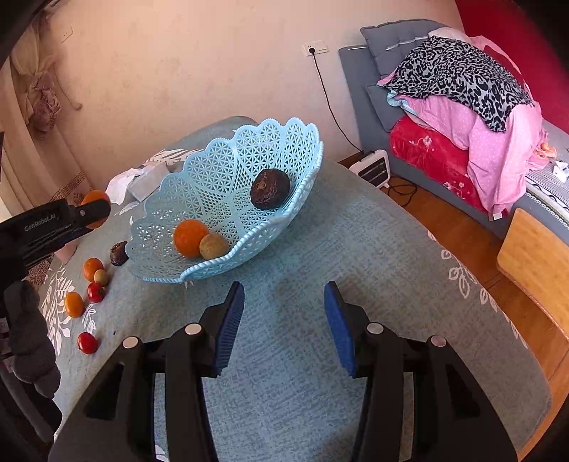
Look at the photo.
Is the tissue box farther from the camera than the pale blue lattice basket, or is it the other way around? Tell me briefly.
My answer is the tissue box.
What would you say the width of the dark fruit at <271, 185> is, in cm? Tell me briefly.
Maybe 3.7 centimeters.
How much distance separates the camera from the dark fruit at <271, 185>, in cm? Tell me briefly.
About 19.3 centimeters.
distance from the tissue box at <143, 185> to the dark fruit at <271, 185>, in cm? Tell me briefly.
Somewhere around 33.3 centimeters.
